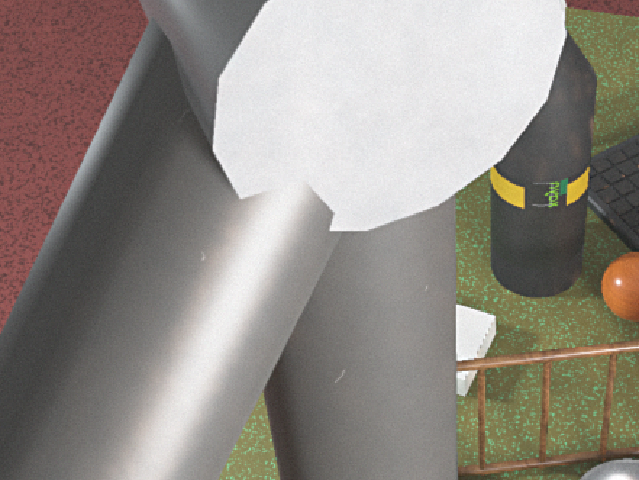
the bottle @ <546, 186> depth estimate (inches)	44
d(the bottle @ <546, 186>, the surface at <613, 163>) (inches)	9
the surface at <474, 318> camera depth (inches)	47
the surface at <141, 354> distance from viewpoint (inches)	14
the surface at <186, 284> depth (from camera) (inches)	14
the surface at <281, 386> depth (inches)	19
